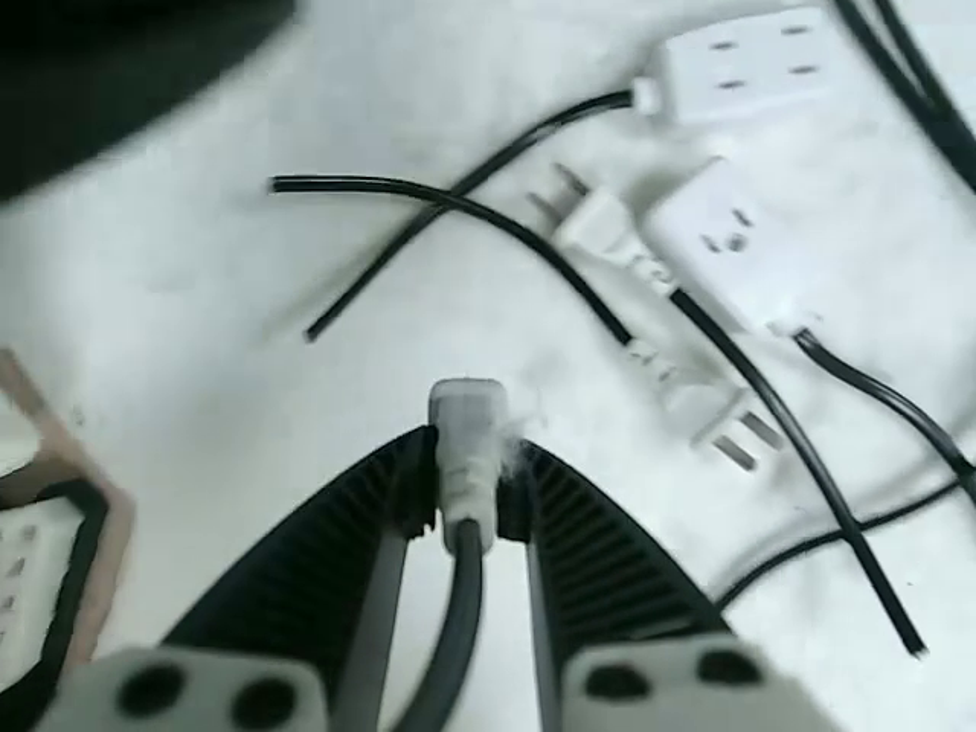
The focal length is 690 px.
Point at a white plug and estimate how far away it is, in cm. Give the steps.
Position in the image: (465, 417)
Edges: (438, 469), (513, 460)
Size in pixels = sqrt((513 - 438)^2 + (469 - 460)^2) = 76 px
True size: about 1.4 cm
Depth = focal length * true size / size in pixels = 690 * 1.4 / 76 = 12.7 cm
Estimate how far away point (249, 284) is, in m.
0.22
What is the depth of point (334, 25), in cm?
22.2
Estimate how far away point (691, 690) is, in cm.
7.3
